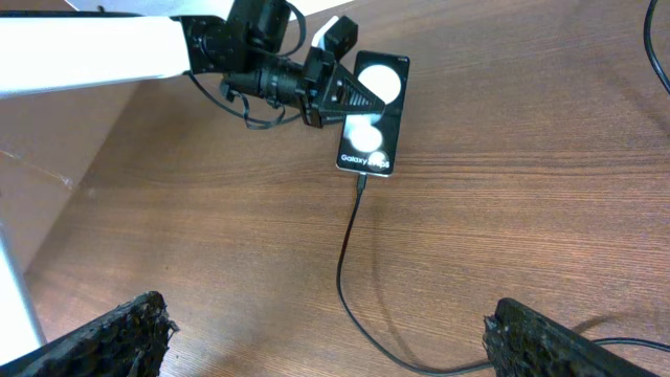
Q1. Left or right of the gripper: the phone?
A1. Right

Q2. Robot, how far forward along the gripper's axis is the phone from your fingertips in cm? No need to be exact.
A2. 34 cm

